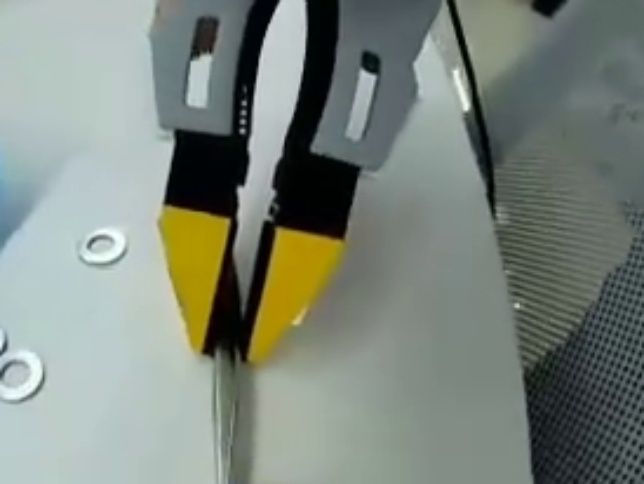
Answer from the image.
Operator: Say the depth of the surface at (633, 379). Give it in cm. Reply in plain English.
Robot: Approximately 17.3cm.
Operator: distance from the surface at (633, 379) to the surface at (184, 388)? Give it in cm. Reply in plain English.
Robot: My estimate is 17.8cm.
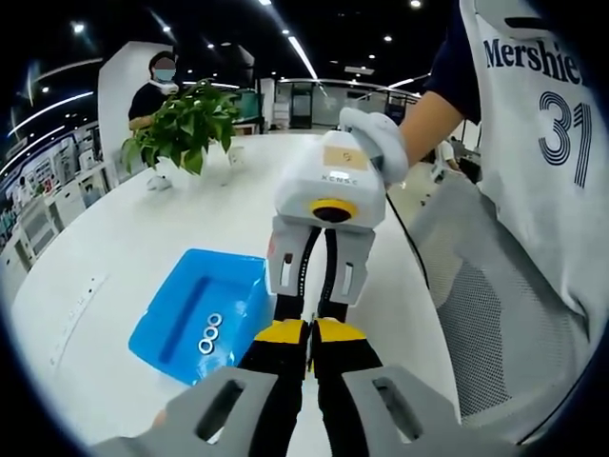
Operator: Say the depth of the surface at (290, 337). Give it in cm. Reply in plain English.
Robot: Approximately 8.8cm.
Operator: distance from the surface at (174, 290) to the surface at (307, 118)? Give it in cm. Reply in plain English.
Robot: My estimate is 669.1cm.
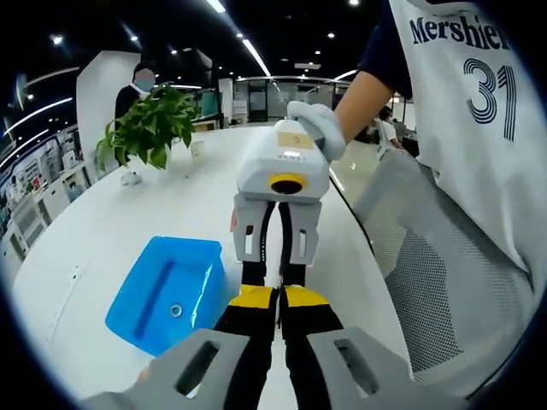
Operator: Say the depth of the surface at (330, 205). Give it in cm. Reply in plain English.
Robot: Approximately 40.5cm.
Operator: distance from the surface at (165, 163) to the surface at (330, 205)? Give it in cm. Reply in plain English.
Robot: My estimate is 49.0cm.
